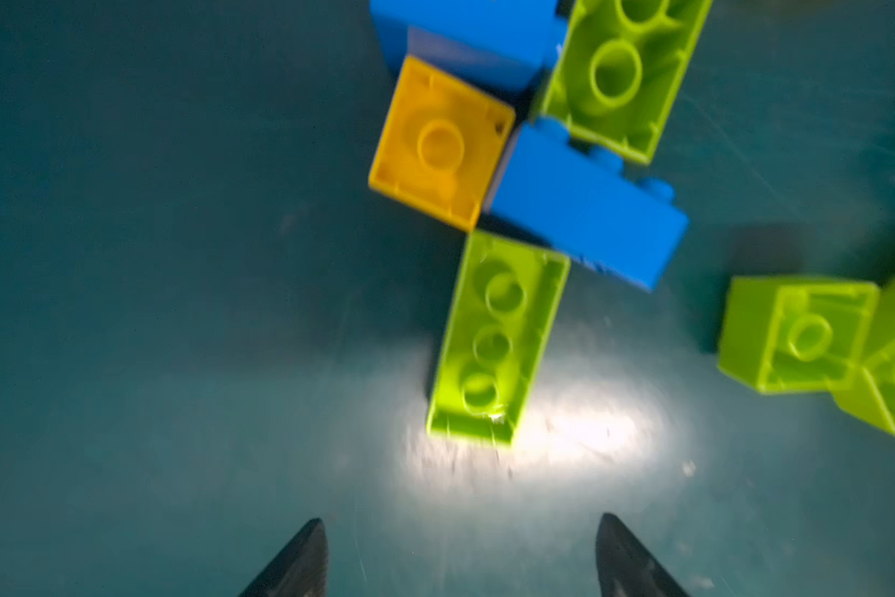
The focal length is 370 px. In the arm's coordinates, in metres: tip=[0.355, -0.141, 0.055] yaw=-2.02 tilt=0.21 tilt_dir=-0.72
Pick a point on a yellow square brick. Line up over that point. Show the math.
Yellow square brick: at (439, 144)
Spot straight below the gripper: (450, 428)
Error right in the picture ≈ -0.004 m
Error up in the picture ≈ 0.090 m
Picture right, in the arm's axes = (cos(yaw), sin(yaw)) = (cos(-2.02), sin(-2.02)) = (-0.434, -0.901)
Picture up, in the arm's axes = (-sin(yaw), cos(yaw)) = (0.901, -0.434)
Move = error right * picture right + error up * picture up = -0.004 * (-0.434, -0.901) + 0.090 * (0.901, -0.434) = (0.083, -0.035) m
Target = tip + move = (0.355, -0.141) + (0.083, -0.035) = (0.438, -0.176) m
Length of the move = sqrt(0.083^2 + (-0.035)^2) = 0.090 m
Lined up before the move (within 0.02 m)? 0.090 >= 0.02, so no
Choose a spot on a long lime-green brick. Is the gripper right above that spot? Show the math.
Long lime-green brick: at (496, 339)
Spot straight below the gripper: (450, 428)
Error right in the picture ≈ 0.015 m
Error up in the picture ≈ 0.036 m
Picture right, in the arm's axes = (cos(yaw), sin(yaw)) = (cos(-2.02), sin(-2.02)) = (-0.434, -0.901)
Picture up, in the arm's axes = (-sin(yaw), cos(yaw)) = (0.901, -0.434)
Move = error right * picture right + error up * picture up = 0.015 * (-0.434, -0.901) + 0.036 * (0.901, -0.434) = (0.026, -0.029) m
Target = tip + move = (0.355, -0.141) + (0.026, -0.029) = (0.381, -0.170) m
Length of the move = sqrt(0.026^2 + (-0.029)^2) = 0.039 m
Lined up (within 0.02 m)? 0.039 >= 0.02, so no
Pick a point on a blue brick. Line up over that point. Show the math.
Blue brick: at (583, 205)
Spot straight below the gripper: (450, 428)
Error right in the picture ≈ 0.033 m
Error up in the picture ≈ 0.075 m
Picture right, in the arm's axes = (cos(yaw), sin(yaw)) = (cos(-2.02), sin(-2.02)) = (-0.434, -0.901)
Picture up, in the arm's axes = (-sin(yaw), cos(yaw)) = (0.901, -0.434)
Move = error right * picture right + error up * picture up = 0.033 * (-0.434, -0.901) + 0.075 * (0.901, -0.434) = (0.053, -0.062) m
Target = tip + move = (0.355, -0.141) + (0.053, -0.062) = (0.408, -0.203) m
Length of the move = sqrt(0.053^2 + (-0.062)^2) = 0.082 m
Lined up before the move (within 0.02 m)? 0.082 >= 0.02, so no
